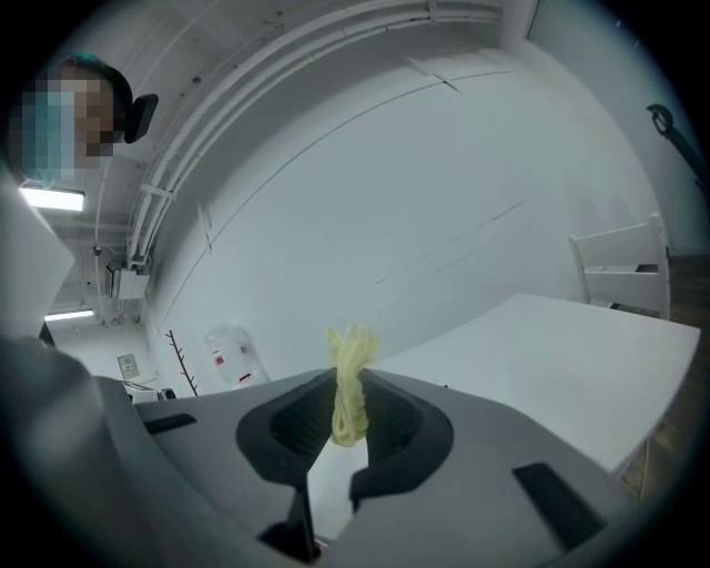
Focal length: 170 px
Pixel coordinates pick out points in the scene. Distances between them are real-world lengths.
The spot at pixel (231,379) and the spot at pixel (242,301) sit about 26 inches from each other.
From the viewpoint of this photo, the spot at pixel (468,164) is 29 inches away.
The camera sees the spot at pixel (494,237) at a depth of 28 inches.
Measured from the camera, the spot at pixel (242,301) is 49 inches away.
